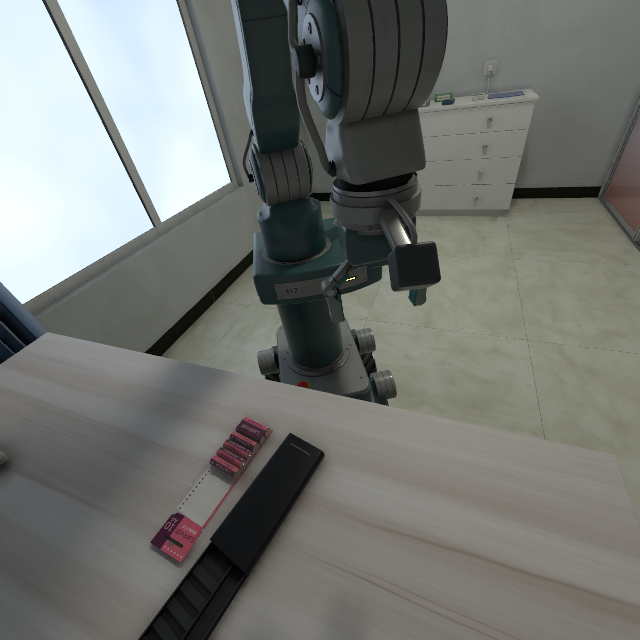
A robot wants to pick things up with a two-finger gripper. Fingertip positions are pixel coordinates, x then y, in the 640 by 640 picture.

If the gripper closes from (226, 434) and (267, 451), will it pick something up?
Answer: Yes

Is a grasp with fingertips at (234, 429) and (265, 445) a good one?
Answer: Yes

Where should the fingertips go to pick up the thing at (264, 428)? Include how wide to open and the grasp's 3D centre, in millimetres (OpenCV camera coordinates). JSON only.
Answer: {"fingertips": [[226, 437], [262, 454]], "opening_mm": 74, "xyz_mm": [-120, 197, 489]}

